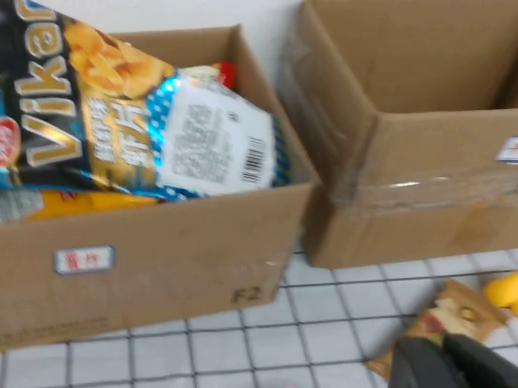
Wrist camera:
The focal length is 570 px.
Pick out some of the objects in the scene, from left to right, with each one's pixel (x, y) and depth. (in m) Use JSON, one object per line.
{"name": "yellow object", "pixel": [56, 203], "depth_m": 0.355}
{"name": "cardboard box", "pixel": [395, 105], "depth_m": 0.603}
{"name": "brown snack packet", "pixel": [458, 309], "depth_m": 0.495}
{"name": "yellow object", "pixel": [502, 292], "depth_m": 0.503}

